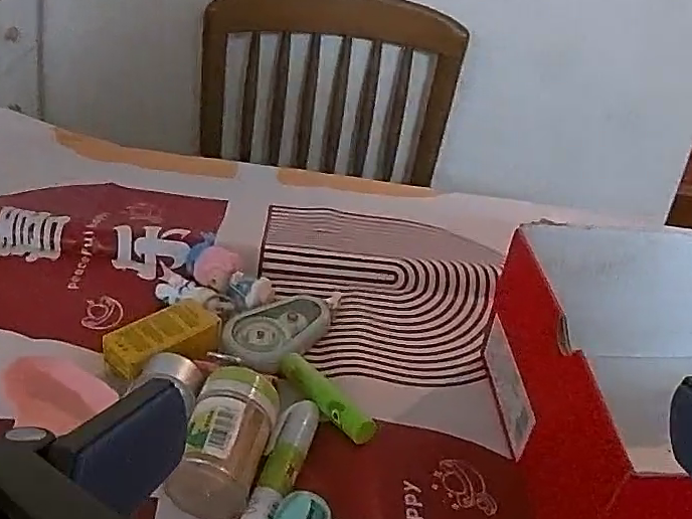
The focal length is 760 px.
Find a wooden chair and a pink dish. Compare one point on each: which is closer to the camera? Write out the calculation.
Wooden chair: at (332, 82), depth ≈ 133.9 cm
Pink dish: at (55, 384), depth ≈ 39.3 cm
Comparison: 39.3 < 133.9
Closer to the camera: pink dish
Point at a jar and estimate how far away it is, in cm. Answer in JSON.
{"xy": [227, 429], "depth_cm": 37.2}
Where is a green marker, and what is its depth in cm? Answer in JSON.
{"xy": [327, 397], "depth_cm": 44.2}
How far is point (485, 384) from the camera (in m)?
0.509
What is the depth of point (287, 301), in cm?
52.0
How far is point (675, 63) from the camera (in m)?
1.408
